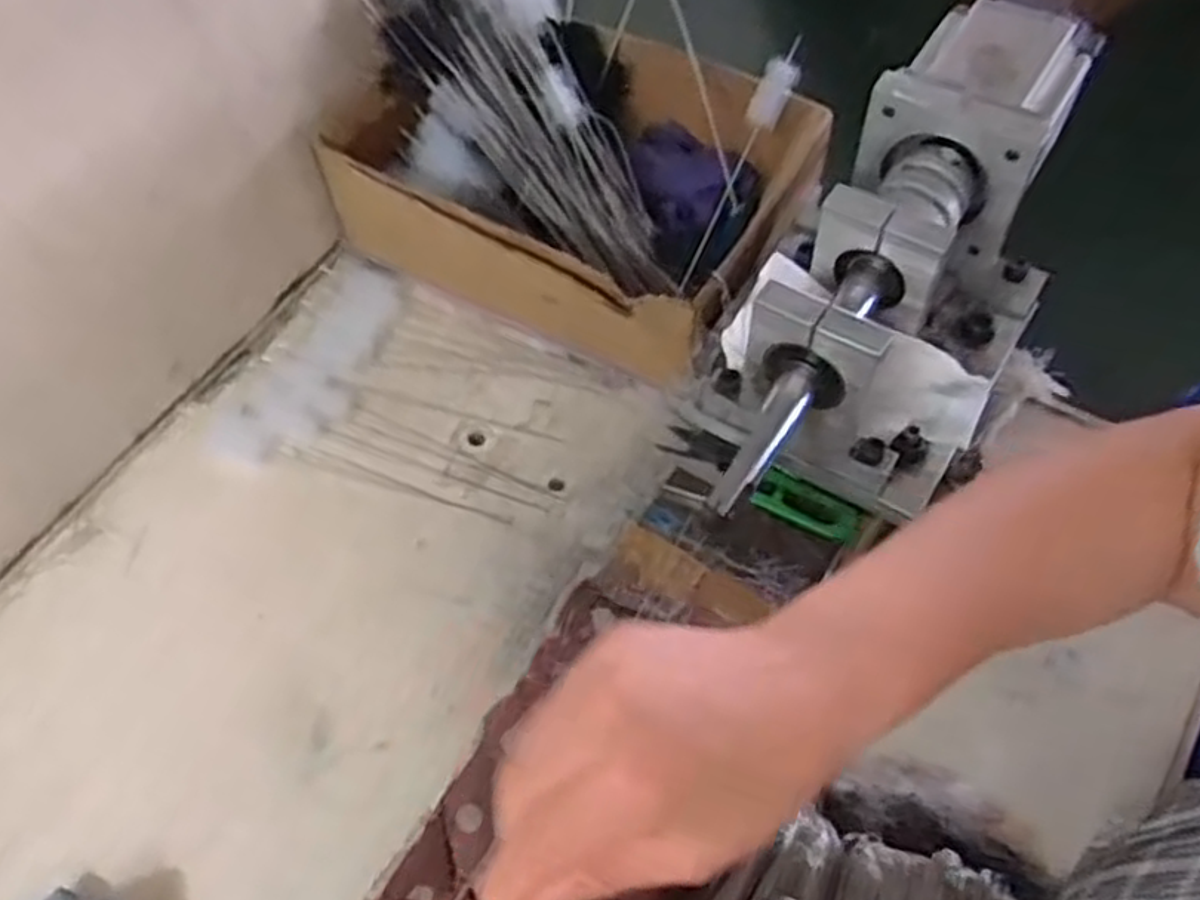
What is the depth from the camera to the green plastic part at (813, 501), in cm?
51.1
